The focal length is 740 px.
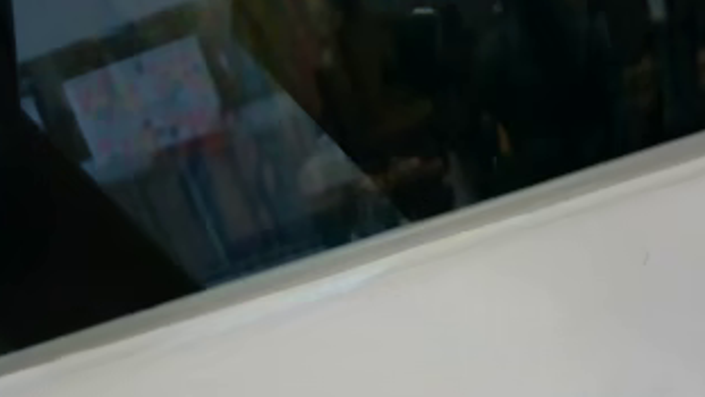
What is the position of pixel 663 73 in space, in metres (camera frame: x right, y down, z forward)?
(0.276, -0.111, 0.641)

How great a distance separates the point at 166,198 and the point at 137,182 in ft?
0.096

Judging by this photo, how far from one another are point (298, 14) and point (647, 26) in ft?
0.990

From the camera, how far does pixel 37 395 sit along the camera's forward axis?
2.366 ft

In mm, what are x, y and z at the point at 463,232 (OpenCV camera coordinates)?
(100, 31, 653)

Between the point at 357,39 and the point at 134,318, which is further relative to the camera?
the point at 134,318

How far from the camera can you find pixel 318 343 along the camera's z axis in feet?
2.244

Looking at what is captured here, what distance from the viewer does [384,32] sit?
654mm

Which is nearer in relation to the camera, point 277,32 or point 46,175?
point 277,32

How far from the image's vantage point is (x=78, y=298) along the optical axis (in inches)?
28.81

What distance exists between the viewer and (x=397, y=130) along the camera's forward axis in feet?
2.202

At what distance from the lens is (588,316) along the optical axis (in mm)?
655

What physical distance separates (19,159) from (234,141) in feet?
0.648

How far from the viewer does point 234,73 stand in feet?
2.206

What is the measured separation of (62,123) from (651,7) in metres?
0.529

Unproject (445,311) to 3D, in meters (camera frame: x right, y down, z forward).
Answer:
(0.086, 0.104, 0.667)

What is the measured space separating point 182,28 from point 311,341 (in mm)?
298

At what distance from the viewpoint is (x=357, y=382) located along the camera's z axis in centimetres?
68.8

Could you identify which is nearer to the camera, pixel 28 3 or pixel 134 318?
pixel 28 3

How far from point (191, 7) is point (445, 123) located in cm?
23.8

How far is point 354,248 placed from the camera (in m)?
0.690
